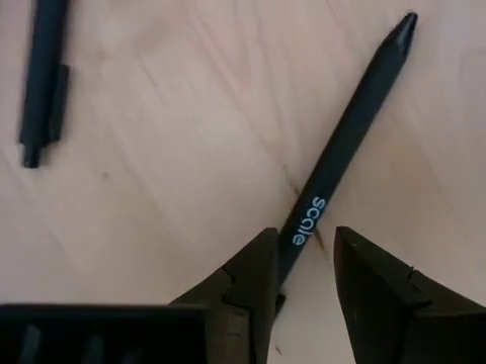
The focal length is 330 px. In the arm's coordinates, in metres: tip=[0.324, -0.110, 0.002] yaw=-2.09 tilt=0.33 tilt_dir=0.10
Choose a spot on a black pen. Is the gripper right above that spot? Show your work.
Black pen: pixel (384, 69)
Going straight down, the gripper lands at: (310, 238)
Gap right in the picture ≈ 0.024 m
Gap up in the picture ≈ 0.055 m
Picture right, in the arm's axes = (cos(yaw), sin(yaw)) = (cos(-2.09), sin(-2.09)) = (-0.496, -0.868)
Picture up, in the arm's axes = (-sin(yaw), cos(yaw)) = (0.868, -0.496)
Move = gap right * picture right + gap up * picture up = 0.024 * (-0.496, -0.868) + 0.055 * (0.868, -0.496) = (0.036, -0.048) m
Target = tip + move = (0.324, -0.110) + (0.036, -0.048) = (0.360, -0.158) m
Length of the move = sqrt(0.036^2 + (-0.048)^2) = 0.060 m
Lined up (within 0.02 m)? 0.060 >= 0.02, so no
